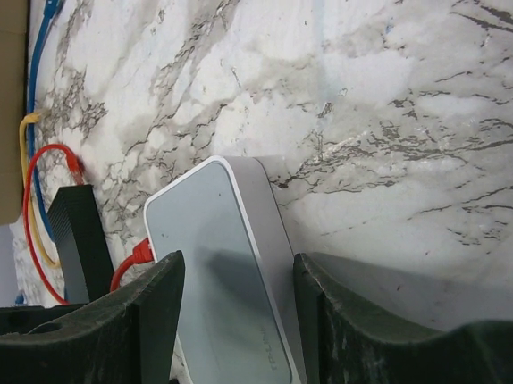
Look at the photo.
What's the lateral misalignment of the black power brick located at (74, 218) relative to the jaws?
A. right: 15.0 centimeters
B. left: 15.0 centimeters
B
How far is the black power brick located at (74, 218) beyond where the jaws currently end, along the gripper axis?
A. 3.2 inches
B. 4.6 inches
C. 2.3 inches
B
